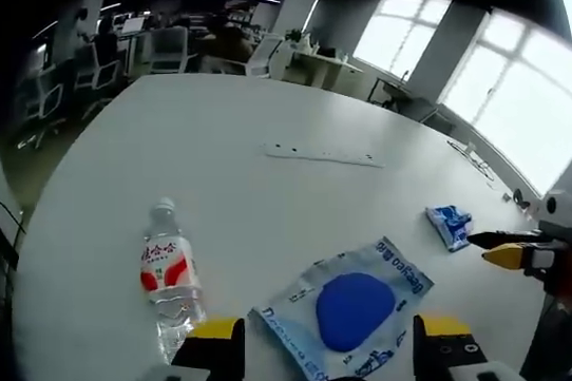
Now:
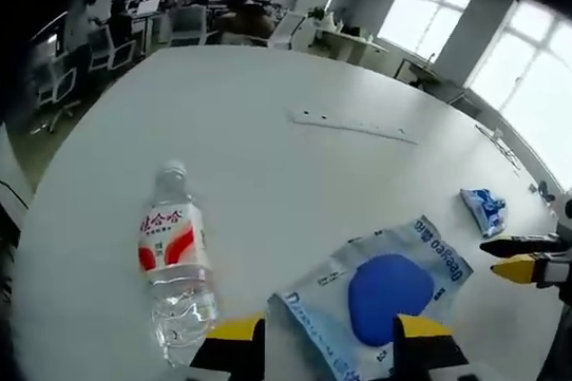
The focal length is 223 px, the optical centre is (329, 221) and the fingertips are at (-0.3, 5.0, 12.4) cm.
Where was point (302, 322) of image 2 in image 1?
[277, 331]
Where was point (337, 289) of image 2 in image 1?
[306, 304]
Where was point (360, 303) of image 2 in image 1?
[326, 315]
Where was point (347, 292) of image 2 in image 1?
[315, 306]
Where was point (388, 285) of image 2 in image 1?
[352, 299]
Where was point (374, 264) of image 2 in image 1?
[338, 282]
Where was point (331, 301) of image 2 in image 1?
[302, 314]
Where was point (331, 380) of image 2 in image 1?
[303, 379]
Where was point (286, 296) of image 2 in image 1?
[262, 310]
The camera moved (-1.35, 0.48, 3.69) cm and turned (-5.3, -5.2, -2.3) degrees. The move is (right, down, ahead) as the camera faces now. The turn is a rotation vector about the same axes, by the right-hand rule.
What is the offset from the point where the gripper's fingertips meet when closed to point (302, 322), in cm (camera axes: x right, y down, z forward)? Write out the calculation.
Same point in image 1: (277, 331)
Lens distortion: too large to triangulate
Depth ≈ 15.1 cm
Right of the camera ≈ -1.9 cm
Down from the camera ≈ 7.4 cm
Offset = (right, down, depth) - fingertips = (-1.9, 7.4, 15.1) - (-0.3, 5.0, 12.4) = (-1.6, 2.4, 2.7) cm
Between the fingers? no
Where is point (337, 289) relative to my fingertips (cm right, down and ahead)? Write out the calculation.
Same point in image 1: (306, 304)
Lens distortion: too large to triangulate
Depth ≈ 18.3 cm
Right of the camera ≈ 0.7 cm
Down from the camera ≈ 5.8 cm
Offset = (right, down, depth) - fingertips = (0.7, 5.8, 18.3) - (-0.3, 5.0, 12.4) = (1.0, 0.8, 5.9) cm
Between the fingers? no
